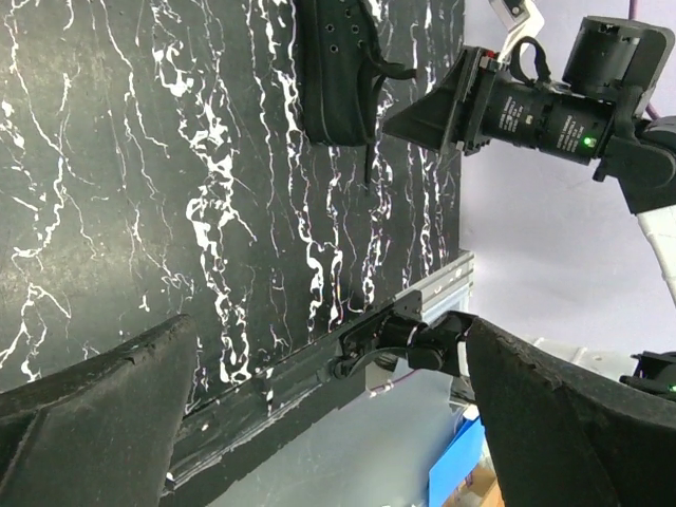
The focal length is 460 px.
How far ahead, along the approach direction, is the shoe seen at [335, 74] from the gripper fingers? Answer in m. 0.376 meters
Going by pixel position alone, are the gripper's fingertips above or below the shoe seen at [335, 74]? below
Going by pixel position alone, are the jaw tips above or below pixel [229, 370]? above
